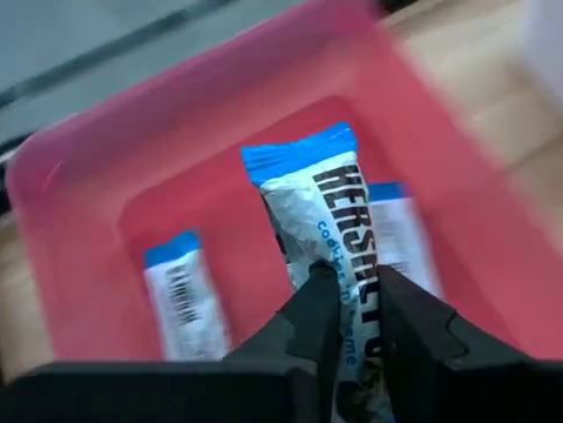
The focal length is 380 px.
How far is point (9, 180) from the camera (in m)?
0.170
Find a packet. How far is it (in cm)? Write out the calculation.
Location: (190, 321)
Edges: (152, 307), (214, 292)
Apparent span = sqrt((214 - 152)**2 + (307 - 292)**2) = 64 px
Physical span ~ 3.3 cm
Depth = focal length * physical span / apparent span = 380 * 3.3 / 64 = 19.6 cm
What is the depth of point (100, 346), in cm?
17.8
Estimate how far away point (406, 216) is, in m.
0.205
